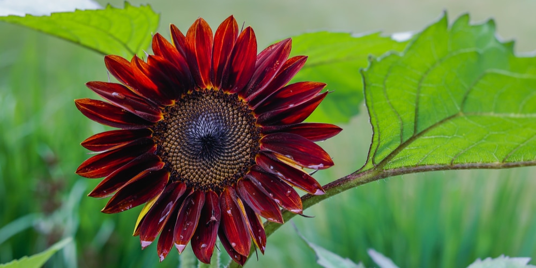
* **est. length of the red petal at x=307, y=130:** 3.5 centimeters
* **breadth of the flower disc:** 5.0 centimeters
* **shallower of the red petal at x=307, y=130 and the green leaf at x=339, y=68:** the red petal
